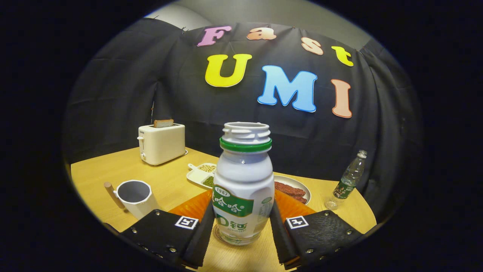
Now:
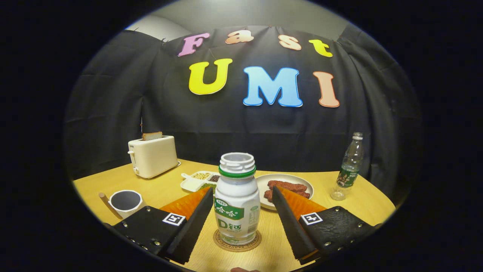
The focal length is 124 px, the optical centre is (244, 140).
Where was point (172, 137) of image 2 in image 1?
[183, 126]
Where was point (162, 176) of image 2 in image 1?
[168, 164]
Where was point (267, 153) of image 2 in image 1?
[274, 154]
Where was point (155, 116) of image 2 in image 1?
[167, 103]
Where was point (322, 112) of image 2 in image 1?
[334, 120]
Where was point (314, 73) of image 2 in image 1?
[332, 80]
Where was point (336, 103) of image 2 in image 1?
[349, 114]
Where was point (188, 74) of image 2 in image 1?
[206, 65]
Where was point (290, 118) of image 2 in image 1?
[301, 122]
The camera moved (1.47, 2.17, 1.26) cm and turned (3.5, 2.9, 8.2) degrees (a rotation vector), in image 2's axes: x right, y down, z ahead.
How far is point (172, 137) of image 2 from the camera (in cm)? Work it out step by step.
In image 1: (183, 126)
Lens distortion: too large to triangulate
Depth by eye ~ 53.1 cm
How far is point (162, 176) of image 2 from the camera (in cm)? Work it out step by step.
In image 1: (168, 164)
Lens distortion: too large to triangulate
Depth by eye ~ 41.7 cm
